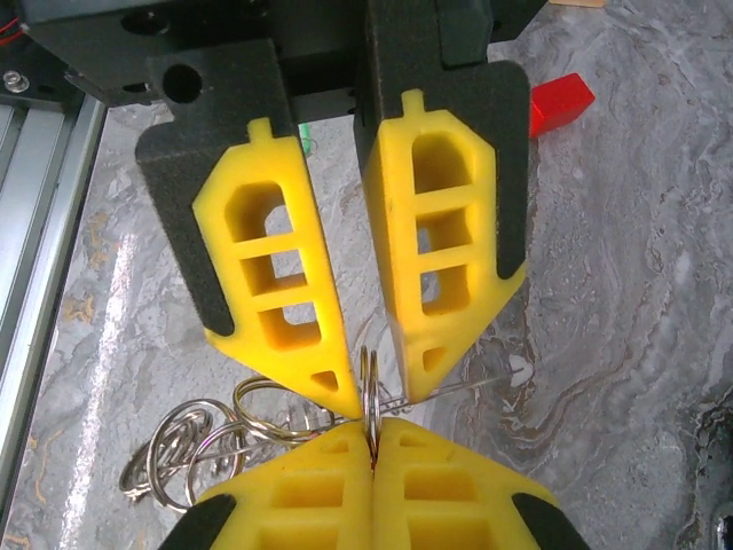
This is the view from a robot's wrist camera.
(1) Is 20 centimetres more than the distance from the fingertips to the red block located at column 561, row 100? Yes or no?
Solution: no
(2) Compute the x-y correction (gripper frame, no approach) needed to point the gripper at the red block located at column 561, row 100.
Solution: 15.5 centimetres right, then 4.7 centimetres up
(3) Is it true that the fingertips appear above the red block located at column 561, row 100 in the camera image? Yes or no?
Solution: no
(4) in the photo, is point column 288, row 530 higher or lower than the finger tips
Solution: lower
